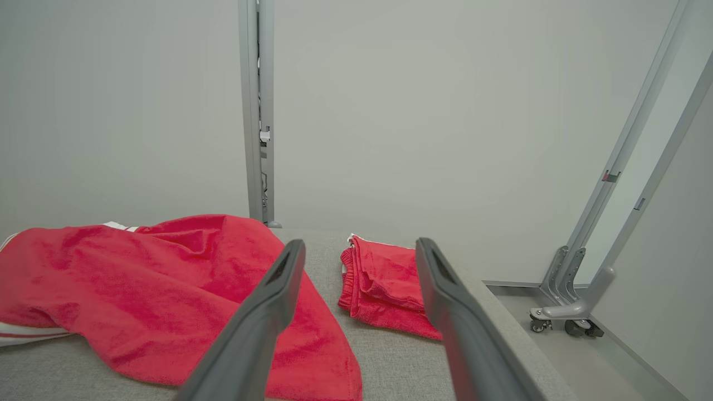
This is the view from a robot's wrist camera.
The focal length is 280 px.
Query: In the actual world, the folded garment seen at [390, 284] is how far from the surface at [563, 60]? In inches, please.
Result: About 30.9 inches.
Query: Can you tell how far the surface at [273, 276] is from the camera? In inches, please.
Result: About 3.4 inches.
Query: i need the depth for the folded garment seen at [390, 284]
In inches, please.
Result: About 12.1 inches.
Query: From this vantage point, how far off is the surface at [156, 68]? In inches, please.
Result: About 23.5 inches.
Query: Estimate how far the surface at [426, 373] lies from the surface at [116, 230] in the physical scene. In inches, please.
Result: About 15.3 inches.
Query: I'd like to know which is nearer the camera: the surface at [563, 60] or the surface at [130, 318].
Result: The surface at [130, 318].
